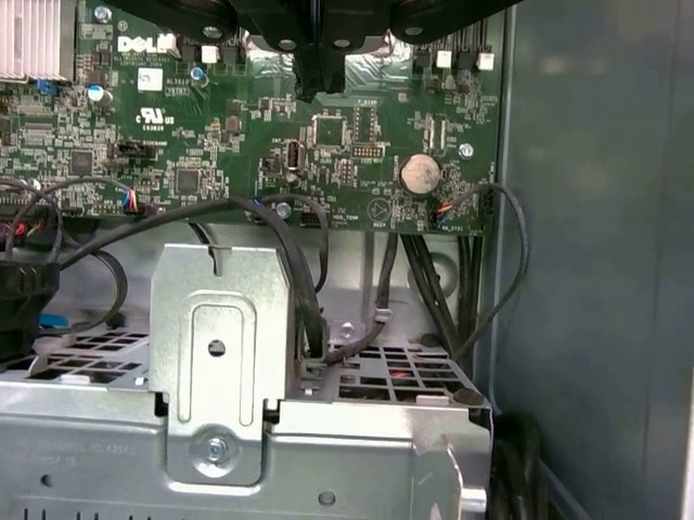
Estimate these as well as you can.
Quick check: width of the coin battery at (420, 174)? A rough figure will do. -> 2cm
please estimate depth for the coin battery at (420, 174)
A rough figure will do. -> 22cm
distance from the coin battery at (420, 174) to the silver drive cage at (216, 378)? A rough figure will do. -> 14cm
